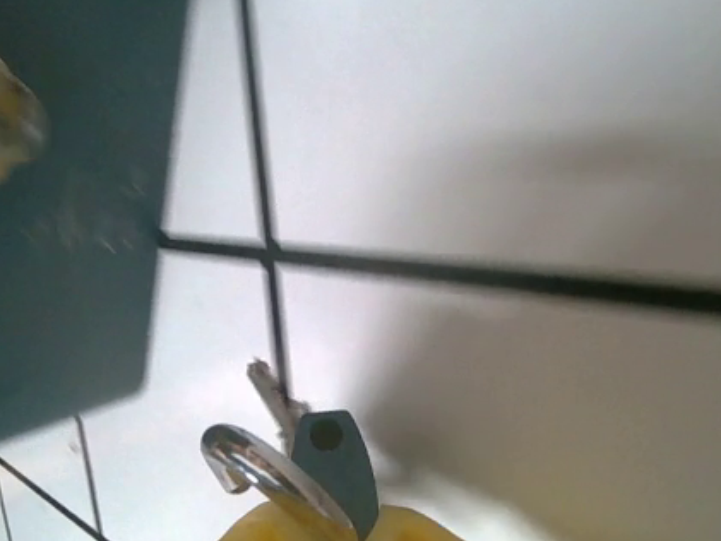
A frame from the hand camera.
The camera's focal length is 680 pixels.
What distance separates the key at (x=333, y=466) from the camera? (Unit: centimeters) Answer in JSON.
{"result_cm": 8.9}
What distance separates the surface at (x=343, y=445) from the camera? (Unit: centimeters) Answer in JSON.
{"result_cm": 9.2}
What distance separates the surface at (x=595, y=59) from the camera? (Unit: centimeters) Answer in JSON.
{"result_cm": 7.8}
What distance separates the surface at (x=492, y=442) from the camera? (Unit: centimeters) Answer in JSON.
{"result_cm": 9.8}
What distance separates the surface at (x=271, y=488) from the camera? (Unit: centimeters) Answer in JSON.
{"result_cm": 8.6}
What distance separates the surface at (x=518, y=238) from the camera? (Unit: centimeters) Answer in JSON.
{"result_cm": 8.9}
